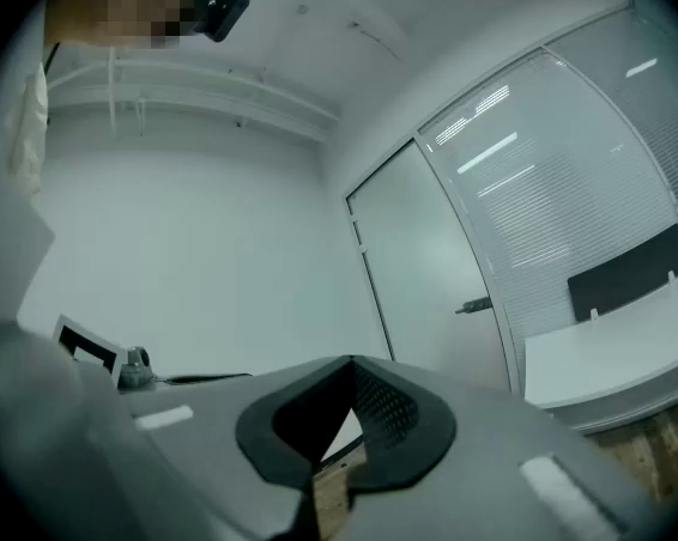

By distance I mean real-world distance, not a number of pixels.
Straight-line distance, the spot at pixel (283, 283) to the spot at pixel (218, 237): 0.65 m.
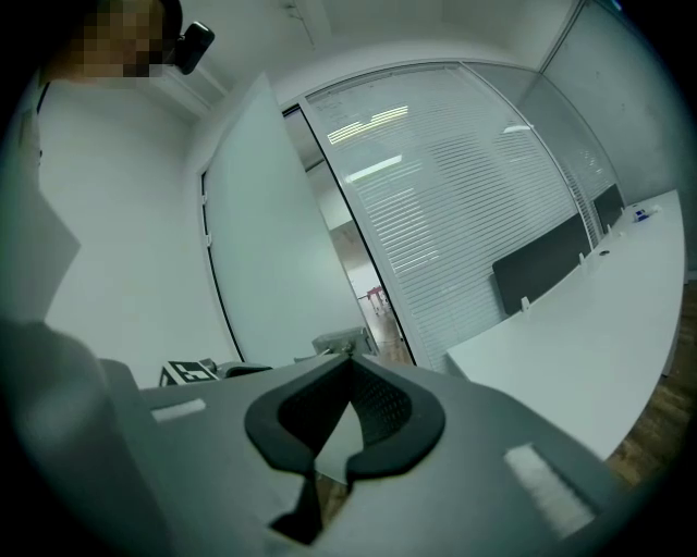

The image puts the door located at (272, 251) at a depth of 0.69 m.
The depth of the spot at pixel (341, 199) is 0.65 m.
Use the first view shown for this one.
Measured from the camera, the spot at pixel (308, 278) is 1.63 m away.
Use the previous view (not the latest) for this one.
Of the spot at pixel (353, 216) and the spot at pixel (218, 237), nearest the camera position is the spot at pixel (218, 237).
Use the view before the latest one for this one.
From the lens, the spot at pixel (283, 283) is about 1.49 m away.
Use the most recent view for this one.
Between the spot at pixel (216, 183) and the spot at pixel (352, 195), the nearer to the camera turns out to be the spot at pixel (352, 195).
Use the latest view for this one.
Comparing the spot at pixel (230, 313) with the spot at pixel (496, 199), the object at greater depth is the spot at pixel (230, 313).
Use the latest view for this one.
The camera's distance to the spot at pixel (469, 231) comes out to 0.54 m.
